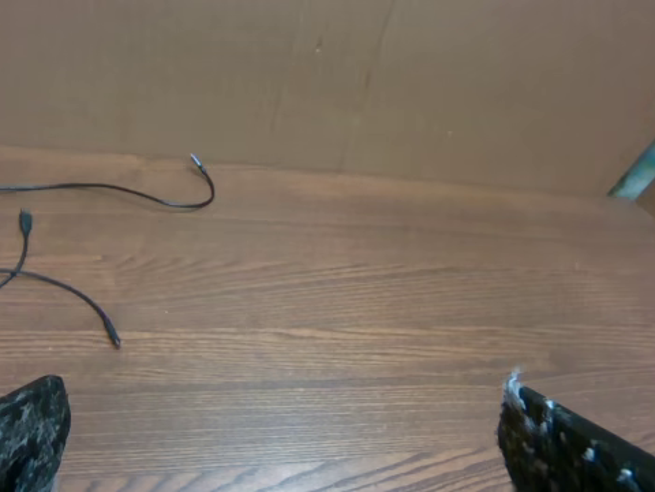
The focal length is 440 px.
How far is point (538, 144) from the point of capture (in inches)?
37.15

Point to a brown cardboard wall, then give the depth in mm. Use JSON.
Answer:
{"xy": [261, 82], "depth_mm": 721}

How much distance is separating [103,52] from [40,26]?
85 millimetres

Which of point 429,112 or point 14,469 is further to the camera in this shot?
point 429,112

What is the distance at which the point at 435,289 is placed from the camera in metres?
0.682

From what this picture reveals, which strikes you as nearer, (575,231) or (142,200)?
(142,200)

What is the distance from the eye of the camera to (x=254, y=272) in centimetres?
60.8

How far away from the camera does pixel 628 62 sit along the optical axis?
863mm

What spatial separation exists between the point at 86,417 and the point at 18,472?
1.284 feet

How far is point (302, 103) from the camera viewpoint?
76.3cm

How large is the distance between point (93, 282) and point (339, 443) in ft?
1.133

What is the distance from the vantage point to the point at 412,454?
0.472 m

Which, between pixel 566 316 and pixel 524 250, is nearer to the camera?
pixel 566 316

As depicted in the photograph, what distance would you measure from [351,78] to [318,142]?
127 millimetres

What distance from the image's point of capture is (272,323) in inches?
21.66

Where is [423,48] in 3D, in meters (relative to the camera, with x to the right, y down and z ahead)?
(0.158, -0.328, 0.751)

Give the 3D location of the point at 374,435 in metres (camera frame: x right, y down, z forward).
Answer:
(0.049, 0.201, 0.476)

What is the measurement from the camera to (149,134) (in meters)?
0.729
